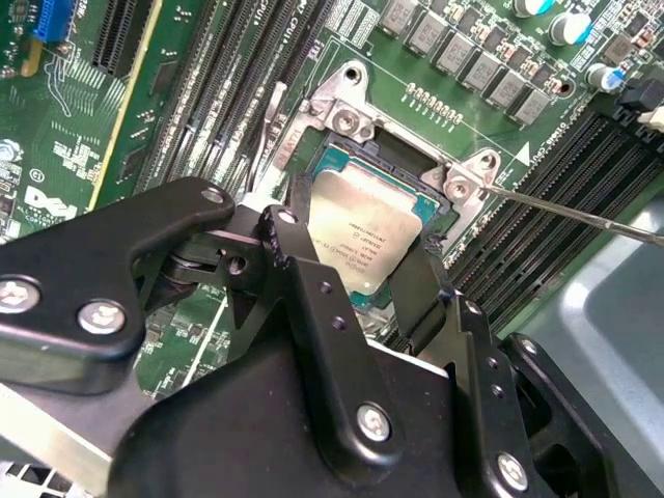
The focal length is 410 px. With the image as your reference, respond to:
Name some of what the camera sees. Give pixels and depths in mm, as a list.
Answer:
- cpu (362, 223): 145 mm

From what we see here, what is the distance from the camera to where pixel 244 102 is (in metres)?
0.135

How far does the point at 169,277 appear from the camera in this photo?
97mm

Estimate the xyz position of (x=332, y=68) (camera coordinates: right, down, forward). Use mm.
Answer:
(1, -57, 131)

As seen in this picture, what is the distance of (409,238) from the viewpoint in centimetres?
14.8

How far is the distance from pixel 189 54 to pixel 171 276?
7.5cm

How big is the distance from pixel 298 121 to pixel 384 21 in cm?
4.1

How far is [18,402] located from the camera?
0.178 feet

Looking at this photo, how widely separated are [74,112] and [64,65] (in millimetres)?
15

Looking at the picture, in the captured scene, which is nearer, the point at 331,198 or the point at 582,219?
the point at 582,219

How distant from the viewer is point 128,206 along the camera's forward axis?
0.084 m

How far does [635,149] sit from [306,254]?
0.405 ft

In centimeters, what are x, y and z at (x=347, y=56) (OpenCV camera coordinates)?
(0.5, -6.0, 12.9)

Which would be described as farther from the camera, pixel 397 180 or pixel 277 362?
pixel 397 180

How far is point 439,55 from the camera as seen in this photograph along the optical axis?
126 mm

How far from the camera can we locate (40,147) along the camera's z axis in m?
0.145

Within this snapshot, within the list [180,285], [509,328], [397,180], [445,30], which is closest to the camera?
[180,285]

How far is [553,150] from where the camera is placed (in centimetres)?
14.4
